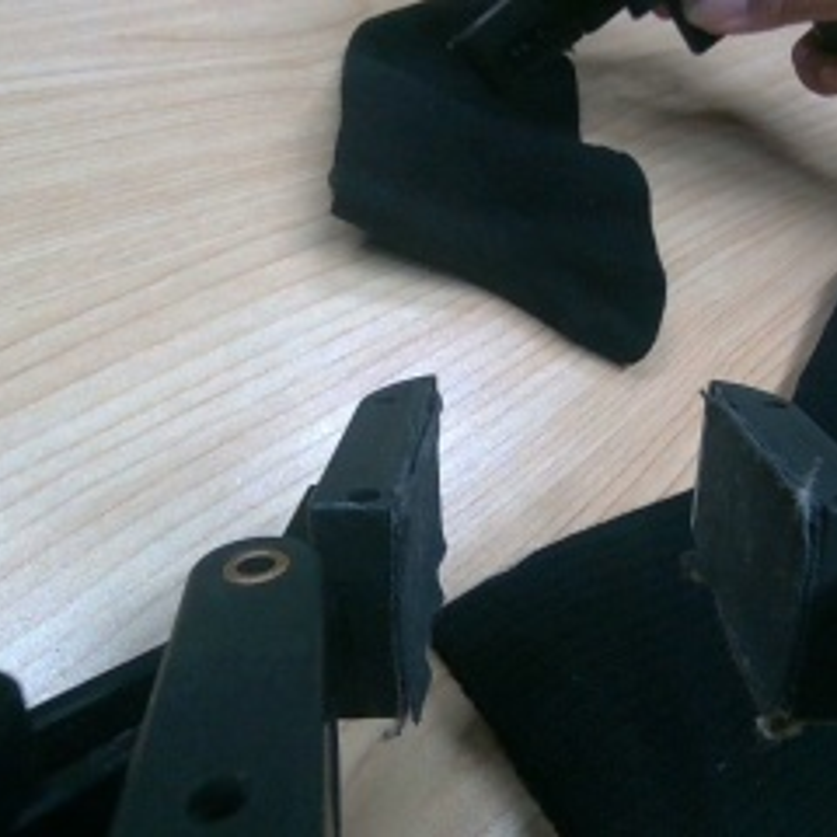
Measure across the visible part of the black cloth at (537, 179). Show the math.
Real size ≈ 10.4 cm
Endpoints: (342, 84), (652, 235)
Size in the image = √((652 − 342)² + (235 − 84)²) = 345 px
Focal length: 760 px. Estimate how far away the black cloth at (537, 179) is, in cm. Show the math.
Depth = focal length × real size / size in the image = 760 × 10.4 / 345 = 22.9 cm
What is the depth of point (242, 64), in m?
0.242
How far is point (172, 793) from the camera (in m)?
0.047
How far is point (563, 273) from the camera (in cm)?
20.9
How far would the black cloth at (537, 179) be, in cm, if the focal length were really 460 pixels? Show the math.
Depth = focal length × real size / size in the image = 460 × 10.4 / 345 = 13.9 cm
